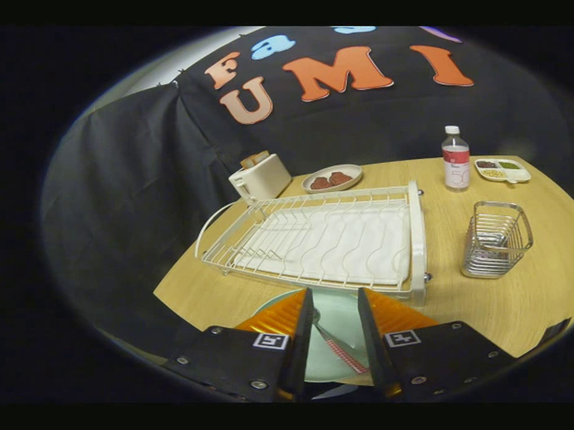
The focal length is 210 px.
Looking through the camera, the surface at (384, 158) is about 67.7 cm away.
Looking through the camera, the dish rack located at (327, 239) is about 43.5 cm away.
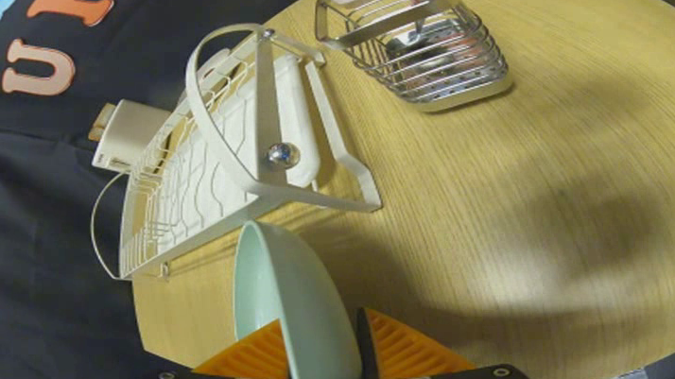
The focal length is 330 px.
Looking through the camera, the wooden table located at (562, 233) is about 15.4 cm away.
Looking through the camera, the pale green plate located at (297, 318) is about 9.8 cm away.
